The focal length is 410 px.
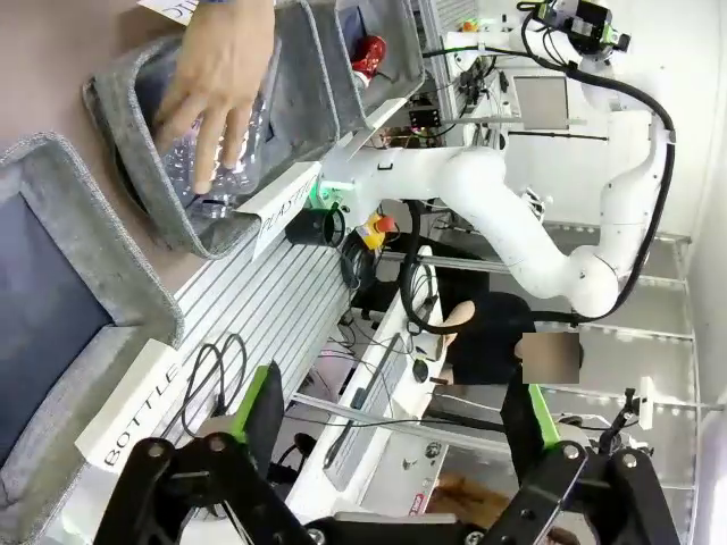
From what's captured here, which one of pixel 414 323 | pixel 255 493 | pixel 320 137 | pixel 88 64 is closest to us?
pixel 255 493

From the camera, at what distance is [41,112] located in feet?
0.976

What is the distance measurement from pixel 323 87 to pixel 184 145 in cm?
22.2

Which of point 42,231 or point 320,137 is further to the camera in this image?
point 320,137

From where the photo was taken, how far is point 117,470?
33.1 cm

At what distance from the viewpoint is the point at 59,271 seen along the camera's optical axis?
0.362 m

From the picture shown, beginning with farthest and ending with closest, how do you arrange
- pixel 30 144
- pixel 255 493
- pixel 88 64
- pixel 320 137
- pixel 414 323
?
pixel 414 323 → pixel 320 137 → pixel 88 64 → pixel 30 144 → pixel 255 493

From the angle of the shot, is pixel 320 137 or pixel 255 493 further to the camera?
pixel 320 137

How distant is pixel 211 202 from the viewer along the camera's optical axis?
50.5 centimetres

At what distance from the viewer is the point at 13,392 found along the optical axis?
30.7cm

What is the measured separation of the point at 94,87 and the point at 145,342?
28.0 cm

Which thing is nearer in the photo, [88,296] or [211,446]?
[211,446]

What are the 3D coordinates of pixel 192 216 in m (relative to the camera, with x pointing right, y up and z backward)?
(-0.204, 0.082, -0.489)

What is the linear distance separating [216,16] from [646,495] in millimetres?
406

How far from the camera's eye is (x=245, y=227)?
0.482m

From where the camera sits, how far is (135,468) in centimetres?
8.4

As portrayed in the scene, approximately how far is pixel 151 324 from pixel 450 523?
1.259ft

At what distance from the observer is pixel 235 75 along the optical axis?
0.331 metres

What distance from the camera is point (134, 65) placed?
0.292 m

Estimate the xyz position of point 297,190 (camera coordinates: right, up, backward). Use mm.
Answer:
(-78, 125, -551)

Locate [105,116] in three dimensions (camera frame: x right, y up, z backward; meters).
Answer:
(-0.259, 0.172, -0.351)

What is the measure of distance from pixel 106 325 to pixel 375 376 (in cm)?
88.4

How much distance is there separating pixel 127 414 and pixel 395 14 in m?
0.854
